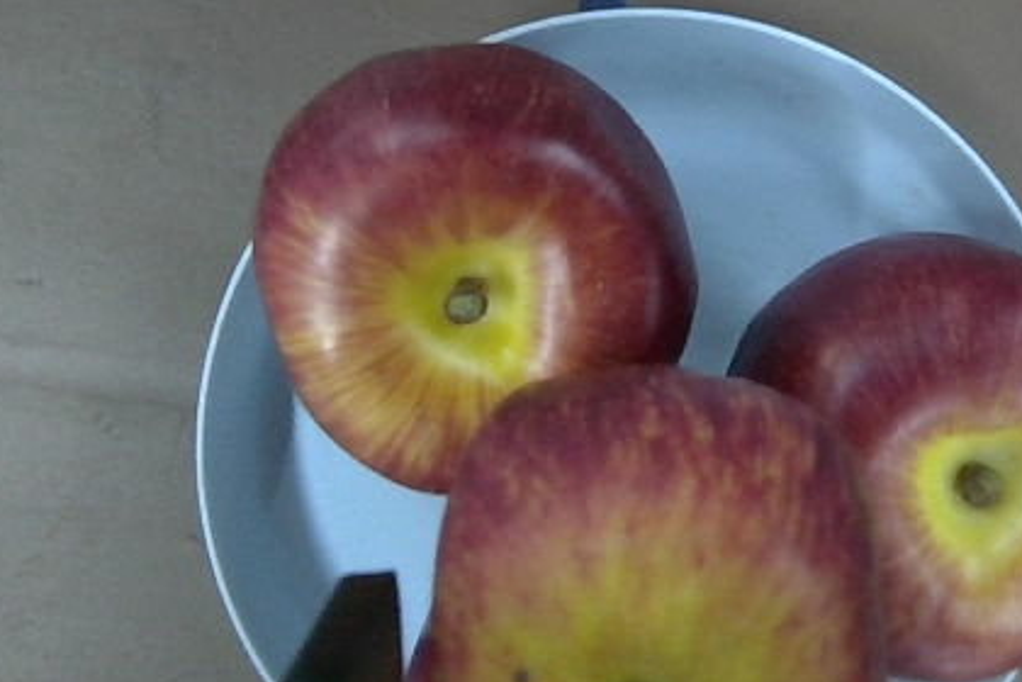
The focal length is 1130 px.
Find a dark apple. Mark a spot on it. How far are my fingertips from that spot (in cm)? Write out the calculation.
Where the fingertips would meet: at (733, 598), depth ≈ 16.0 cm
Dark apple: at (475, 235), depth ≈ 17.1 cm
Forward = object depth - fingertip depth = 17.1 - 16.0 = 1.1 cm
Right of the fingertips ≈ -3.8 cm
Down from the fingertips ≈ -5.1 cm
Straight-line distance = √(forward² + right² + down²) = √(1.1² + (-3.8)² + (-5.1)²) = 6.5 cm
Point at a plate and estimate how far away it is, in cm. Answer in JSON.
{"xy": [799, 157], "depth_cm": 23.8}
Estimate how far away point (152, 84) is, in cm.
23.8
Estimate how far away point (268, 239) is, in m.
0.176
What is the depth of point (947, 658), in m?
0.179
